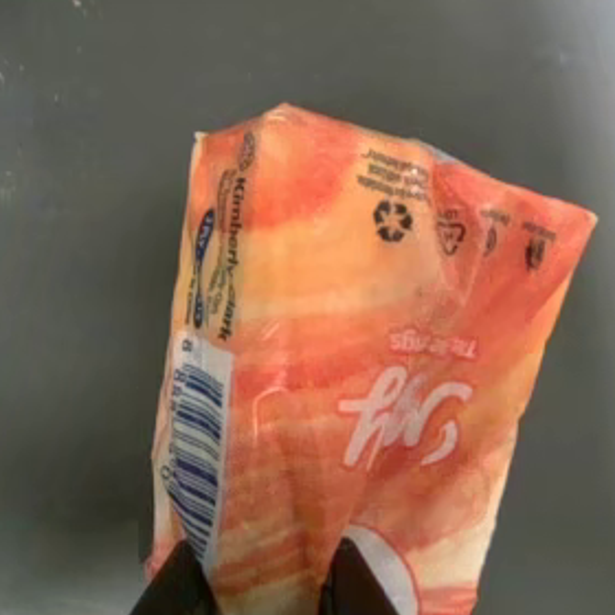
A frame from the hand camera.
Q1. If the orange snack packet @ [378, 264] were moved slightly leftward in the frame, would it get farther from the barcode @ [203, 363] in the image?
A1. no

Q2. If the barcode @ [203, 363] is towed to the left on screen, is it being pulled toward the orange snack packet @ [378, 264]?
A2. no

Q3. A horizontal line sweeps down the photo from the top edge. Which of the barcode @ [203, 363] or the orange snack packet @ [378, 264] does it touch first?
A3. the orange snack packet

